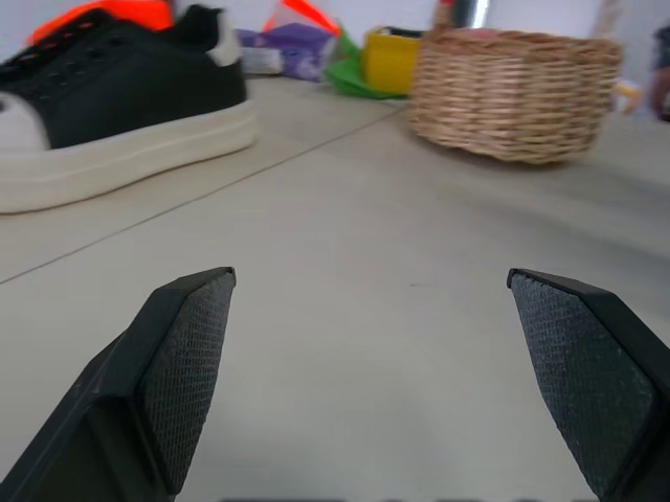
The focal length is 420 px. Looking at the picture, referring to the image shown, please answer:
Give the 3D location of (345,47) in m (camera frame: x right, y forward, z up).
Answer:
(0.017, 0.625, 0.314)

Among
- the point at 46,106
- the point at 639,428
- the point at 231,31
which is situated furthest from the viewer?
the point at 231,31

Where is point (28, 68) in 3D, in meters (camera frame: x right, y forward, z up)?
(-0.201, 0.268, 0.122)

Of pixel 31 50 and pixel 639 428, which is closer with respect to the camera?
pixel 639 428

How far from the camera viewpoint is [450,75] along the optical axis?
1.228 ft

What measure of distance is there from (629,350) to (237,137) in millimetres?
346

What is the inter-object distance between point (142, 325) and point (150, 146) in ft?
0.893

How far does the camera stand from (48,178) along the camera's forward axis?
0.857 ft

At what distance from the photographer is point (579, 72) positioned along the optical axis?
0.336 m

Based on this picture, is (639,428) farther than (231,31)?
No

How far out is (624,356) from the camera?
0.063m

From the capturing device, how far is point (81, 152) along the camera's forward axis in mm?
269

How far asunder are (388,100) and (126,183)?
0.399 meters

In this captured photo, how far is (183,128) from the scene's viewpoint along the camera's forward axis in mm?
318

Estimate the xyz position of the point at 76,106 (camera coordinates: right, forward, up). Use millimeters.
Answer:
(-167, 265, 96)

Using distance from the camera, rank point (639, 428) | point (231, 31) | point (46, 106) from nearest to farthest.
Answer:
point (639, 428)
point (46, 106)
point (231, 31)

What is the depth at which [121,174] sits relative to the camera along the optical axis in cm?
29.2

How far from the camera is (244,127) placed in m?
0.365

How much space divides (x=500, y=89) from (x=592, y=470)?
346 mm

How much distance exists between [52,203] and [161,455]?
0.873 feet

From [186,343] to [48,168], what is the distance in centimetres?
25.3

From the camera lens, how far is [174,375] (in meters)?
0.068

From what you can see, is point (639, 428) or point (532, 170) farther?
point (532, 170)
